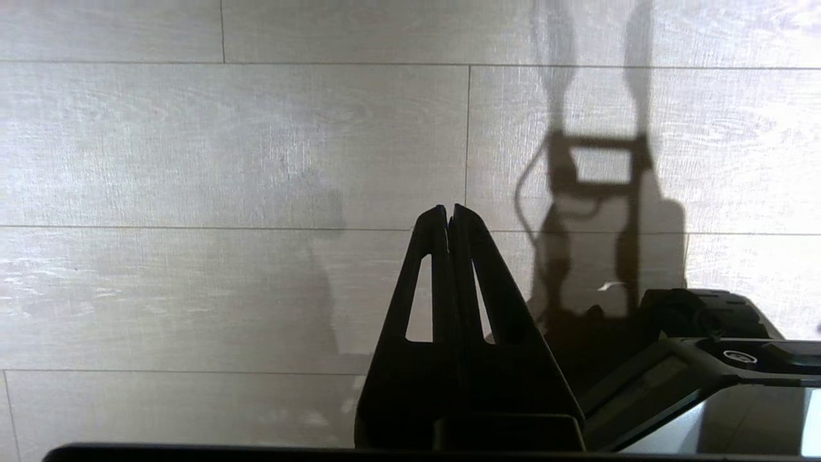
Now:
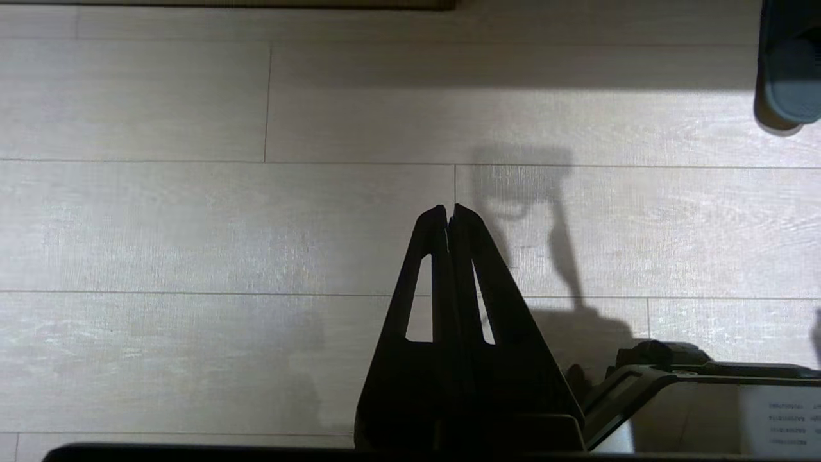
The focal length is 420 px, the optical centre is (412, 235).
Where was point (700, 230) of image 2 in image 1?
[770, 153]
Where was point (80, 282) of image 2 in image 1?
[26, 215]
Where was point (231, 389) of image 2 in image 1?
[219, 330]
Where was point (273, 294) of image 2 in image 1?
[253, 229]
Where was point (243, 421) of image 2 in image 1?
[235, 360]
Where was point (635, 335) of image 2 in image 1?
[666, 275]
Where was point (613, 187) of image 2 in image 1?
[670, 97]
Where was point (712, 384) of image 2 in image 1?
[778, 386]
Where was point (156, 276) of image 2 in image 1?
[114, 208]
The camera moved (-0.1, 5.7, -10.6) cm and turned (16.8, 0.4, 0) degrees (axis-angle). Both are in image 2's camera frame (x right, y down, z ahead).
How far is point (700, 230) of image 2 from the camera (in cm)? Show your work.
Same point in image 1: (770, 153)
Lens distortion: small
Without the rotation = (770, 153) rotated by (-16.8, -0.4, 0) degrees = (760, 277)
Disparity in x = 760 - 700 = 60 px
Pixels from centre = 760 - 412 = 348 px
Depth = (focal length · move right - pixels from centre · move ahead) / disparity = (420 · (-0.1) - 348 · (-10.6)) / 60 = (-42 - (-3688.8)) / 60 = 3646.8 / 60 = 60.8 cm
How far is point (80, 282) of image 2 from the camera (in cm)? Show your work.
Same point in image 1: (26, 215)
Lens distortion: small
Without the rotation = (26, 215) rotated by (-16.8, -0.4, 0) degrees = (9, 341)
Disparity in x = 9 - 80 = -71 px
Pixels from centre = 9 - 412 = -403 px
Depth = (focal length · move right - pixels from centre · move ahead) / disparity = (420 · (-0.1) - (-403) · (-10.6)) / (-71) = (-42 - 4271.8) / (-71) = -4313.8 / (-71) = 60.8 cm
